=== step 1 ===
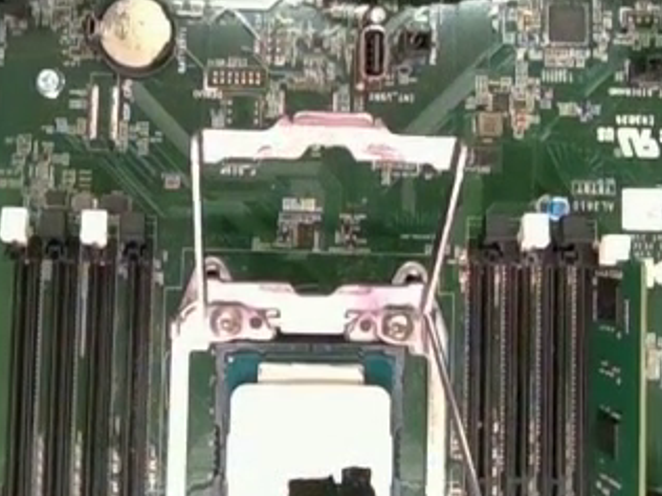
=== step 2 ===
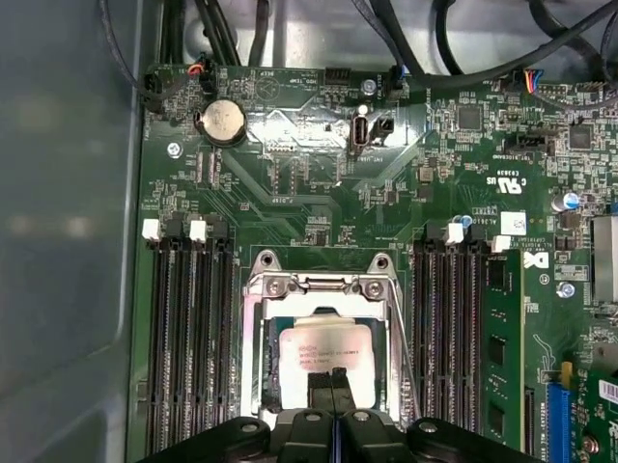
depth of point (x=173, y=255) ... 0.179 m.
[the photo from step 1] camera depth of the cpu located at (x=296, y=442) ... 0.224 m.
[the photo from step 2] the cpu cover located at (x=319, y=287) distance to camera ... 0.179 m.
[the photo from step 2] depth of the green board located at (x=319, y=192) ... 0.188 m.
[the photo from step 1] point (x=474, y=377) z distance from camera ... 0.235 m.
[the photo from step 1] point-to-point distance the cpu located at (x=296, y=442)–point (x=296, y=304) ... 0.036 m.
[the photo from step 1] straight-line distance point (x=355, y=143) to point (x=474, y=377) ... 0.072 m.
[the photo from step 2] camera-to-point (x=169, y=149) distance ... 0.185 m.
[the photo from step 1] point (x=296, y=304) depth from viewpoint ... 0.227 m.
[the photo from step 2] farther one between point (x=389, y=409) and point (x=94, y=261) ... Point (x=389, y=409).
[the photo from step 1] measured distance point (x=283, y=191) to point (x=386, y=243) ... 0.032 m.
